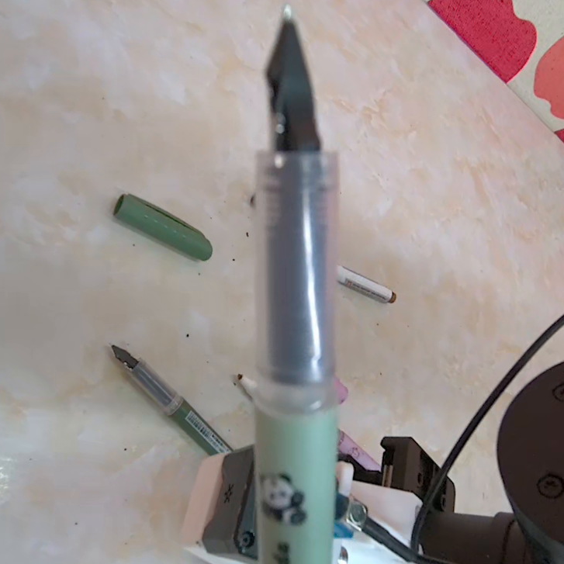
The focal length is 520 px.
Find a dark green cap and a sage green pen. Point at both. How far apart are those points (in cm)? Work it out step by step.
Dark green cap: at (135, 212), depth ≈ 27.9 cm
Sage green pen: at (171, 403), depth ≈ 27.4 cm
Offset across the image ≈ 9.7 cm
Depth offset = 27.9 - 27.4 = 0.5 cm
Straight-line distance = √(offset across the image² + depth offset²) = √(9.7² + 0.5²) = 9.7 cm
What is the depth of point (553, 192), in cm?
71.9
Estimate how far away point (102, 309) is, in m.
0.269
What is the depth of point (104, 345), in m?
0.266
